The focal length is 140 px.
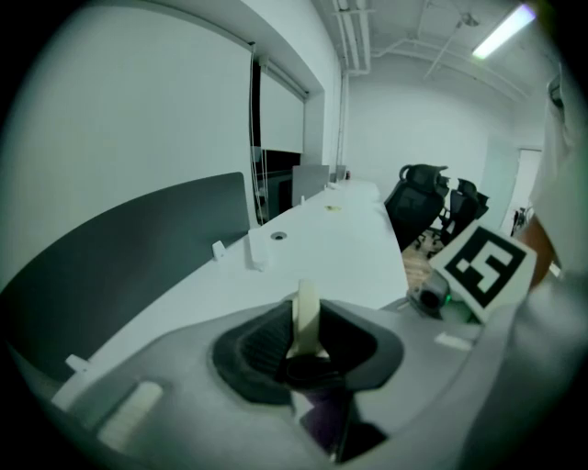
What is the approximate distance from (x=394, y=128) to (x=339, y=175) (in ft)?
4.701

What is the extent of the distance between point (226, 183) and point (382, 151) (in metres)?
2.720

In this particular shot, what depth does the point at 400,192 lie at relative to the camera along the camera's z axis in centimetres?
87.9

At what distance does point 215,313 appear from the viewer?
25.8 cm

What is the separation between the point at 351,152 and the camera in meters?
2.292

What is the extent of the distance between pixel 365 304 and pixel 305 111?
167.0cm

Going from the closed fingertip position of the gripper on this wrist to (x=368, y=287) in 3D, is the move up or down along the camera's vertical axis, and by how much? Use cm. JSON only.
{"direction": "down", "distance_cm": 9.6}

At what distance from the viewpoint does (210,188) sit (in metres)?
0.340

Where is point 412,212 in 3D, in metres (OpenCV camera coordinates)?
(0.748, -0.142, 0.776)

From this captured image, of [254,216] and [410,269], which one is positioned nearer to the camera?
[254,216]

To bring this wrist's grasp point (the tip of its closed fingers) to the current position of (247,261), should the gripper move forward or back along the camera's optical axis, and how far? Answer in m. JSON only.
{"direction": "forward", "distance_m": 0.310}

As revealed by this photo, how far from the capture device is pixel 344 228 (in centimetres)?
65.1

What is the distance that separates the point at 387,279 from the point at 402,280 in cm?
5.7

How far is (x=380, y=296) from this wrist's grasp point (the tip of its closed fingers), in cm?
31.2

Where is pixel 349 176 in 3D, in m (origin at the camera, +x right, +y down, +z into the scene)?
(0.896, -1.053, 2.379)

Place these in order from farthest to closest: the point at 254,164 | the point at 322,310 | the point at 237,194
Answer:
1. the point at 254,164
2. the point at 237,194
3. the point at 322,310

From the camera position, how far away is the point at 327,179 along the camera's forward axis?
1.421 meters

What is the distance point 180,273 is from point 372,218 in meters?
0.936

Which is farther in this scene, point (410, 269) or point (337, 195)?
point (410, 269)

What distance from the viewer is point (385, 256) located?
467 millimetres

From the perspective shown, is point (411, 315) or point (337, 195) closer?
point (411, 315)

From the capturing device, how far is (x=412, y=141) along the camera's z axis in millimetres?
1770

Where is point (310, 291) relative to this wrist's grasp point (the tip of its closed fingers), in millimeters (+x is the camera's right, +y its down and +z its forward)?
(0, -8, -7)

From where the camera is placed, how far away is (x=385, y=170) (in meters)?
2.183

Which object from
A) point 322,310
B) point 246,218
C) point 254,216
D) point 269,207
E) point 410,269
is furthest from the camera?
point 410,269

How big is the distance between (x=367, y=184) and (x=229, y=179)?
2289mm

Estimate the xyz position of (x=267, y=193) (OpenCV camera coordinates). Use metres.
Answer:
(-0.238, -0.292, 0.962)
